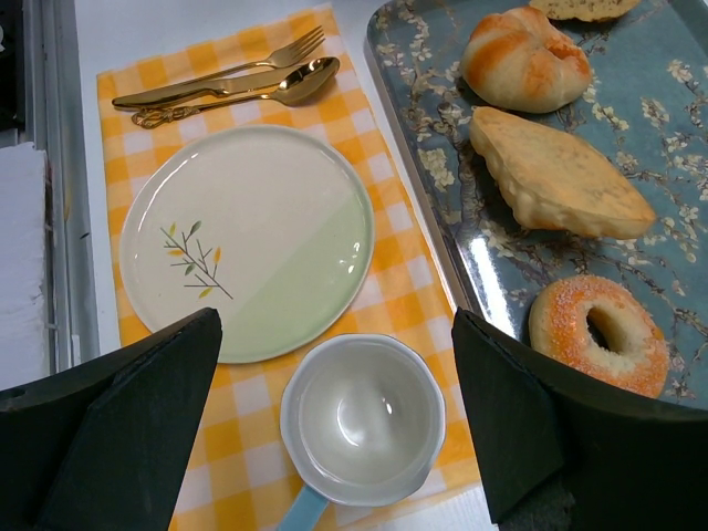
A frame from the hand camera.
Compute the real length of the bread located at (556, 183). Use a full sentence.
The object referred to as the bread located at (556, 183) is roughly 5 inches long.
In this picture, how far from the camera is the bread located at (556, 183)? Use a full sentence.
By my estimate, the bread located at (556, 183) is 12 inches from the camera.
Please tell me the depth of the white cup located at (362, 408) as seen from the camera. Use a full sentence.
The range from the camera to the white cup located at (362, 408) is 10 inches.
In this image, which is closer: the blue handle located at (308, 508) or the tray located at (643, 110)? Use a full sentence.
Of the blue handle located at (308, 508) and the tray located at (643, 110), nearest the camera position is the blue handle.
